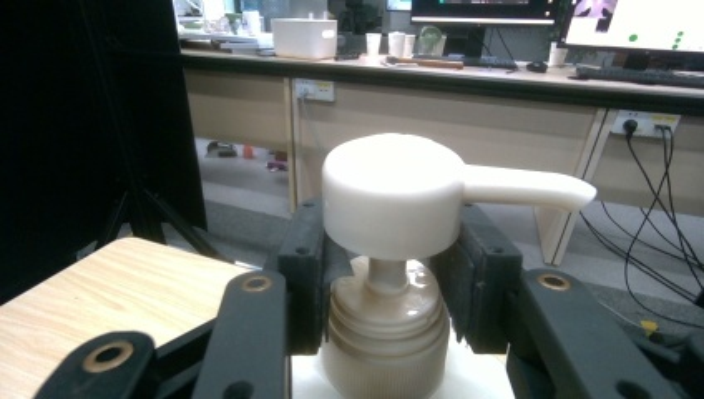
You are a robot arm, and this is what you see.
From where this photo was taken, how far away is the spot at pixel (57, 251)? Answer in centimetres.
~122.3 centimetres

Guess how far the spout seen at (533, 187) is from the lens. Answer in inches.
~3.1 inches

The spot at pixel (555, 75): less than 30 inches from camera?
no

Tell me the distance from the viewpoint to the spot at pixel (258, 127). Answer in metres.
~1.706 metres

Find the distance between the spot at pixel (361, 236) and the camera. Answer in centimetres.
~7.4 centimetres

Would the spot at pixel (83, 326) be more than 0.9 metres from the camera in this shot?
no

